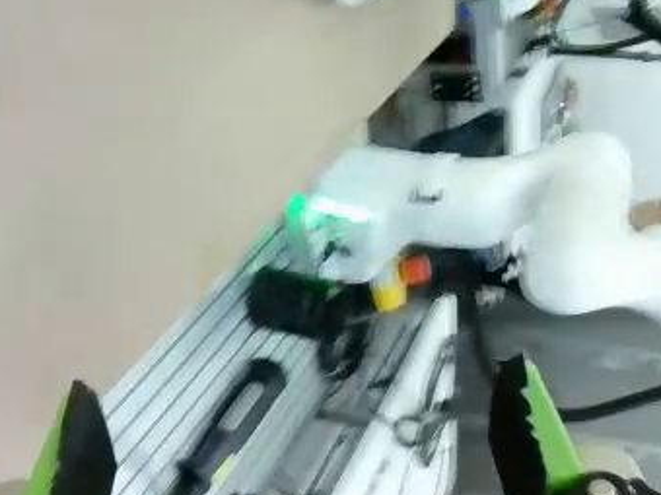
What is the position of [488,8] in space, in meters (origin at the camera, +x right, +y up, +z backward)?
(0.469, 0.690, -1.930)

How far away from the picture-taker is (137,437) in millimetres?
677

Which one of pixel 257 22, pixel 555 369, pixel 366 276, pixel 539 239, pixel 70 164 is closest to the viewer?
pixel 70 164

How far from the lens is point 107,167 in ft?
1.25

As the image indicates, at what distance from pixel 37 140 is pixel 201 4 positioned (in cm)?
16.0

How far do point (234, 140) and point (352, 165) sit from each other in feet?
1.43

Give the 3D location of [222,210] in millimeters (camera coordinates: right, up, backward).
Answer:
(-77, 26, -497)

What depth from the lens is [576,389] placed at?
369.7 cm

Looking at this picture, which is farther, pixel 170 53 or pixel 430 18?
pixel 430 18

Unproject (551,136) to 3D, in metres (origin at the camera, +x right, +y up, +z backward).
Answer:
(0.897, 0.440, -2.724)

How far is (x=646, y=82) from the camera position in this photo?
11.894 feet

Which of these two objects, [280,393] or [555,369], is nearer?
[280,393]

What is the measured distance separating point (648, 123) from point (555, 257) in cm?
345.9

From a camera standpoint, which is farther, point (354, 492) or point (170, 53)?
point (354, 492)

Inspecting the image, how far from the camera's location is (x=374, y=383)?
107.9 centimetres

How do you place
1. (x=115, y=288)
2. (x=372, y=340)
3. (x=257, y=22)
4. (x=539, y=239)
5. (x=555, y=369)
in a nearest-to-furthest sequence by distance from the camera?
(x=115, y=288) → (x=257, y=22) → (x=539, y=239) → (x=372, y=340) → (x=555, y=369)

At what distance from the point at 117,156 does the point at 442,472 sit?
1.31 meters

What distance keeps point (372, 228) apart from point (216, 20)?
0.49 m

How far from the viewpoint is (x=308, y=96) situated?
0.59 m

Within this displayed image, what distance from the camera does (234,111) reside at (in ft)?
1.61

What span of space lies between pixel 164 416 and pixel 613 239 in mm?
533

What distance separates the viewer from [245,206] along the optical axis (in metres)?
0.53

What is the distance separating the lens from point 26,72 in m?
0.31
